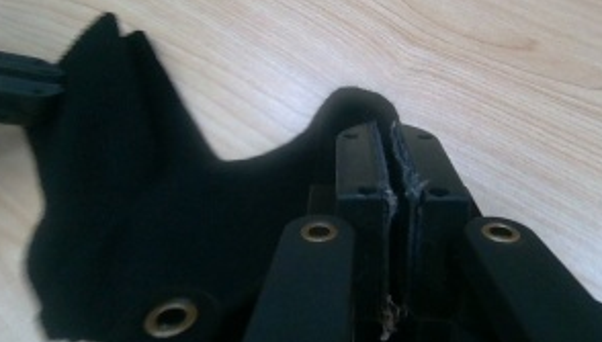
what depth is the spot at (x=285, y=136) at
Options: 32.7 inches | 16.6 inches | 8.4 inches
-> 8.4 inches
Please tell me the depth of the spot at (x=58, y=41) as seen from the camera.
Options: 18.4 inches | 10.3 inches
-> 10.3 inches
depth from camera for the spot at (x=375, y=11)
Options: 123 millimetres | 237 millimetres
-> 237 millimetres
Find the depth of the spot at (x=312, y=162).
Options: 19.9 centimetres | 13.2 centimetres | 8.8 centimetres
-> 19.9 centimetres
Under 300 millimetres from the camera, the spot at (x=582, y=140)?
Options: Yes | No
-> Yes
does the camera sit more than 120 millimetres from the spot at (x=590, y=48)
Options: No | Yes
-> Yes
